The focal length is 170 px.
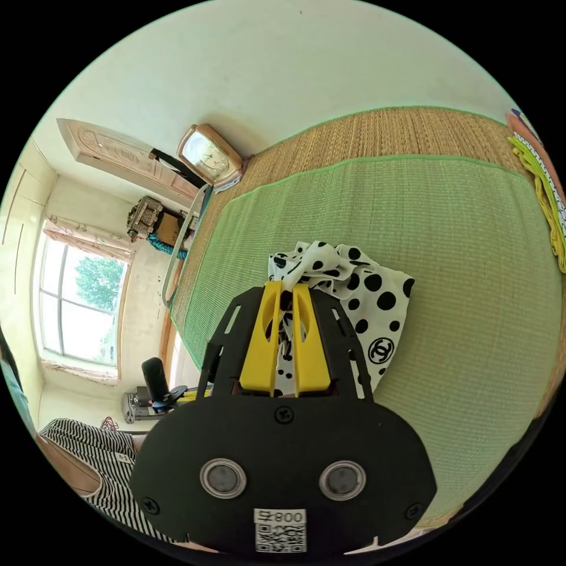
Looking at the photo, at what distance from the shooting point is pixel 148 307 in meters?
2.188

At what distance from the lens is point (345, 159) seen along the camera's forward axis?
0.285 m

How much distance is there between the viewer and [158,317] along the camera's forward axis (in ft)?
7.644

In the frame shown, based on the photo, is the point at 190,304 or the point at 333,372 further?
the point at 190,304

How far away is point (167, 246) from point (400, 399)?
241.8 cm

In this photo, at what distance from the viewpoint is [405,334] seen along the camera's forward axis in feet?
0.553

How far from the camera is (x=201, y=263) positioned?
663 mm

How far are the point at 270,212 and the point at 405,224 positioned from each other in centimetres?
32.5

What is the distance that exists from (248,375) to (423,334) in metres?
0.209

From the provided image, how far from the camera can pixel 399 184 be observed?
0.680 feet

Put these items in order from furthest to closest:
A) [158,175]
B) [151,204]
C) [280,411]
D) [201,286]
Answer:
1. [151,204]
2. [158,175]
3. [201,286]
4. [280,411]

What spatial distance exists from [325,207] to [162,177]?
1639mm

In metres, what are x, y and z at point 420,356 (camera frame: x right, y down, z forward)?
(0.168, 0.083, 0.149)

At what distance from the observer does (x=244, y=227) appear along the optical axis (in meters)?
0.483

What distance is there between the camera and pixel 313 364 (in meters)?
0.067

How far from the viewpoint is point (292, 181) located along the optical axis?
1.257 feet

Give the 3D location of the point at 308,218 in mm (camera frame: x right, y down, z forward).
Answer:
(56, -145, 325)

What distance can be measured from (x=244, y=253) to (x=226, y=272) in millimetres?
98

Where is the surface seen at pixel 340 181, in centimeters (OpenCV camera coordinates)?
(11.8, -21.4, 28.3)

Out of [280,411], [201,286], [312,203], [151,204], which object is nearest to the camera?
[280,411]

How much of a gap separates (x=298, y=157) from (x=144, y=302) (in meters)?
2.925

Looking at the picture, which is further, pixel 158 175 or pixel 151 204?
pixel 151 204

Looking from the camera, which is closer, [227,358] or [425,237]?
[227,358]
